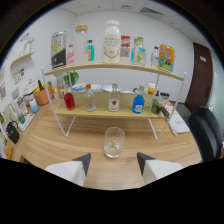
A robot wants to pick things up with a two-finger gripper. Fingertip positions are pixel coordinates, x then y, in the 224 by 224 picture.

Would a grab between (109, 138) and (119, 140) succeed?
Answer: No

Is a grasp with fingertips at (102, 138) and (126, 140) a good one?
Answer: Yes

